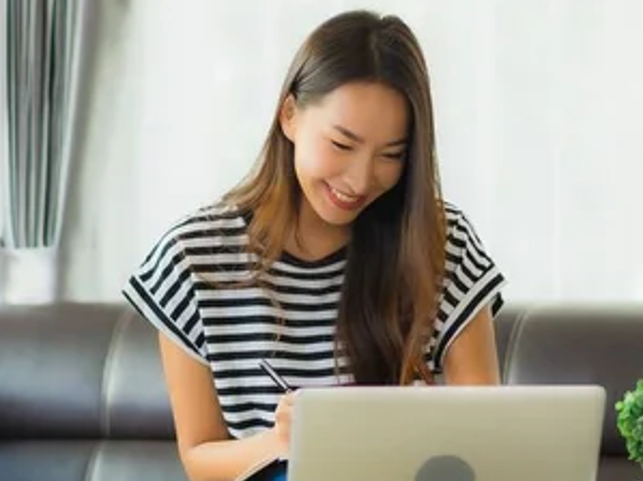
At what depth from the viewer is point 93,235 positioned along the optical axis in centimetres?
411

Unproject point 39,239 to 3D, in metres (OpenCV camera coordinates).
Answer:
(-0.56, 0.00, 4.08)

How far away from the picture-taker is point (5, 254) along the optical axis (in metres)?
4.19

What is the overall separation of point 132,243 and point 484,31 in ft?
2.75

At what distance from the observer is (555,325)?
10.8 feet

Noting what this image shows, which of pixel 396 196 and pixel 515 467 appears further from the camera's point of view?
pixel 396 196

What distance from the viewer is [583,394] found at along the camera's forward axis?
2.03 m

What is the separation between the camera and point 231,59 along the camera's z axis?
157 inches

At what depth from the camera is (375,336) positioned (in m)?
2.58

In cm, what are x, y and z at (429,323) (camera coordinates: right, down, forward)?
(13, 10, 258)

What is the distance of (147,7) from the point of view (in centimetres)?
409

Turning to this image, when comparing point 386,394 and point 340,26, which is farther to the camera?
point 340,26

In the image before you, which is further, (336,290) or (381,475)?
(336,290)

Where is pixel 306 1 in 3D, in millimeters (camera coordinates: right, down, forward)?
(-29, -456, 3925)

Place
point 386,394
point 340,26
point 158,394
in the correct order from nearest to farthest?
point 386,394 < point 340,26 < point 158,394

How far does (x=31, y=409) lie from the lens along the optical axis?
3.60m

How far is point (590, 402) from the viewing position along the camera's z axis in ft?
6.66

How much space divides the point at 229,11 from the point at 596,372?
1.18 m

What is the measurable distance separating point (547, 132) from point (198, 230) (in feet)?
4.06

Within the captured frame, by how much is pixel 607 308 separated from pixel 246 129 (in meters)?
0.96

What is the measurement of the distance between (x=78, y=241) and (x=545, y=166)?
3.23 feet

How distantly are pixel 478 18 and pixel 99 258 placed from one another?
91cm

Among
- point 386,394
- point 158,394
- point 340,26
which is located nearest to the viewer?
point 386,394
